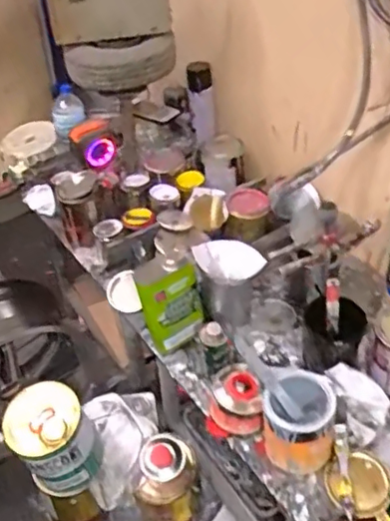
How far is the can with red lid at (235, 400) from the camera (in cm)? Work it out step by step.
Edges: (237, 363), (238, 436)
True span: about 12.7 cm
Span in the image = sqrt((238 - 237)^2 + (436 - 363)^2) = 73 px
Focal length: about 590 px
Distance = focal length * true span / span in the image = 590 * 12.7 / 73 = 102.6 cm
